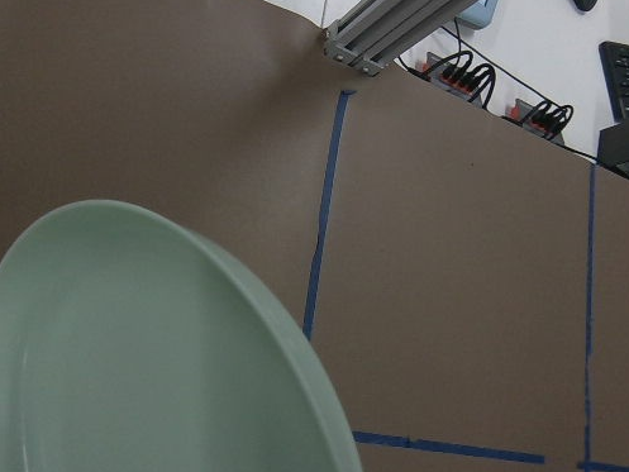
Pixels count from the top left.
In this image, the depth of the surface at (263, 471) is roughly 193 millimeters.
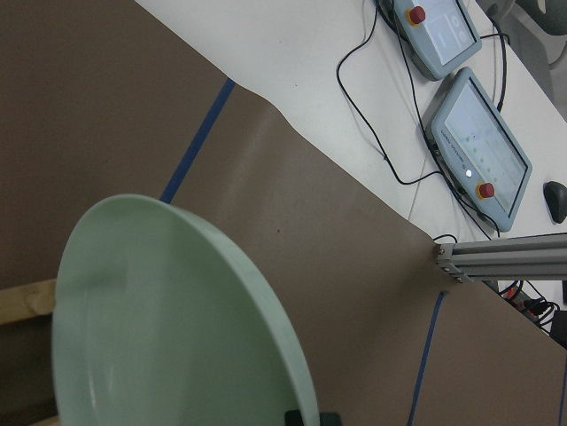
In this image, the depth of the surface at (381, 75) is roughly 728 millimeters.
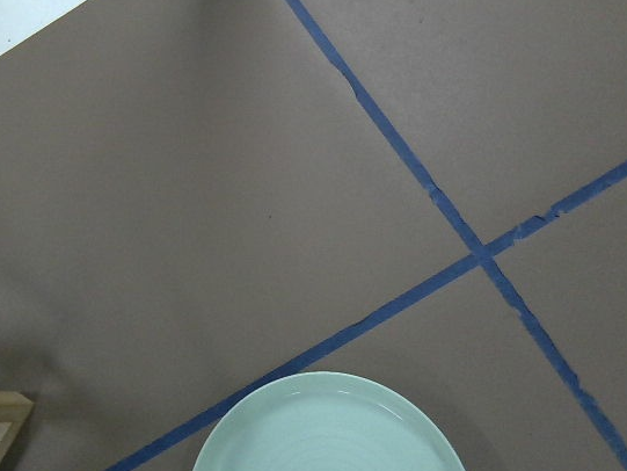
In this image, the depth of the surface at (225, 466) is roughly 361 millimeters.
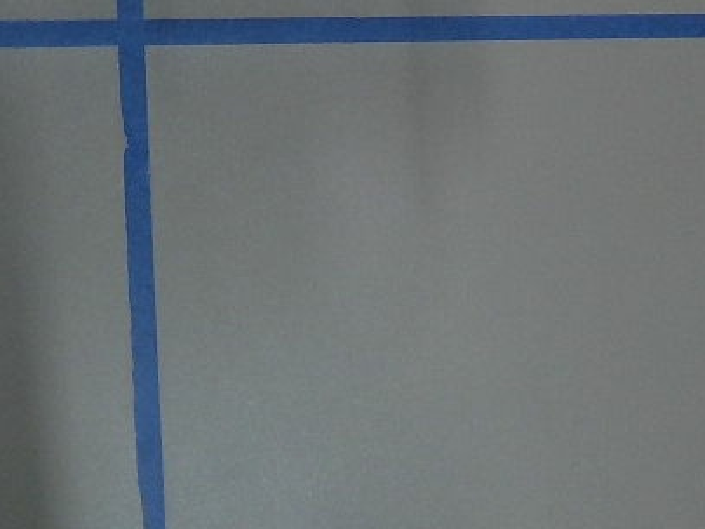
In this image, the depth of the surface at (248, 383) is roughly 322 millimeters.
